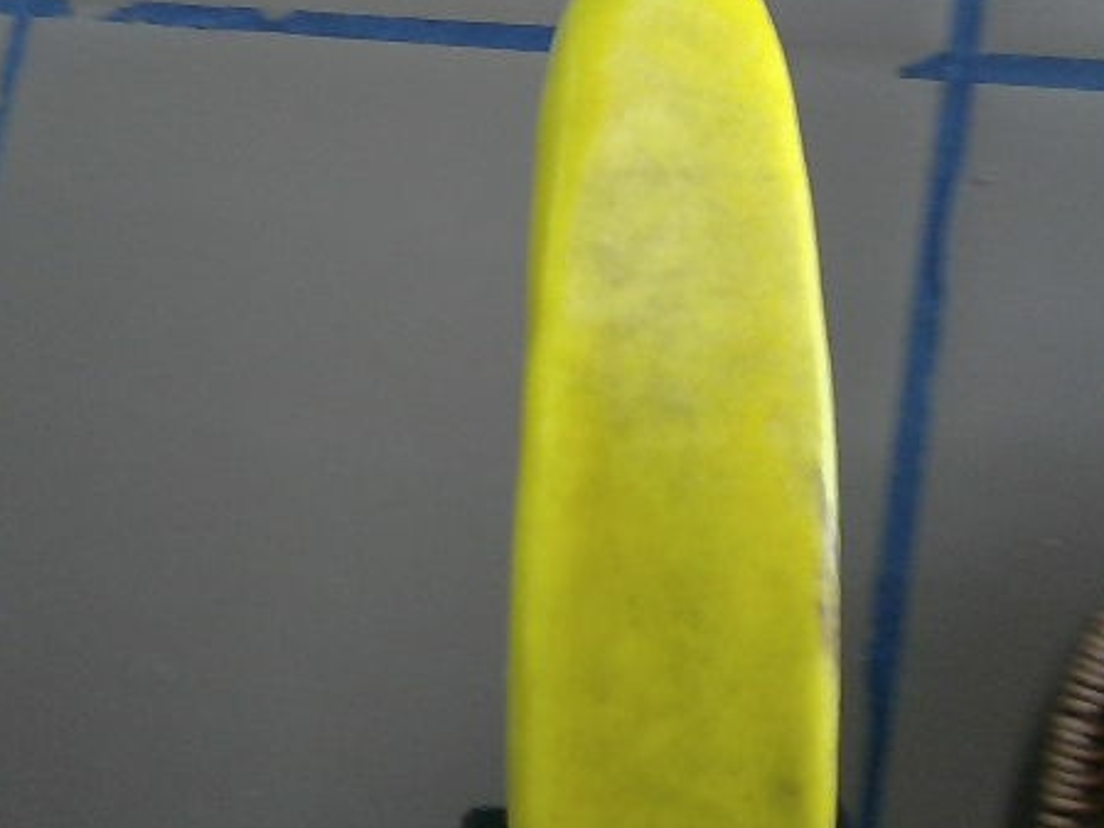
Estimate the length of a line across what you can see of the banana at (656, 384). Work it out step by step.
Physical size: about 3.3 cm
Opposite edges: (527, 384), (829, 384)
Size in pixels = 829 - 527 = 302 px
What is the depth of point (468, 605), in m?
0.395
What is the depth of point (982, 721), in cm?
33.5
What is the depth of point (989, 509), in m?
0.345
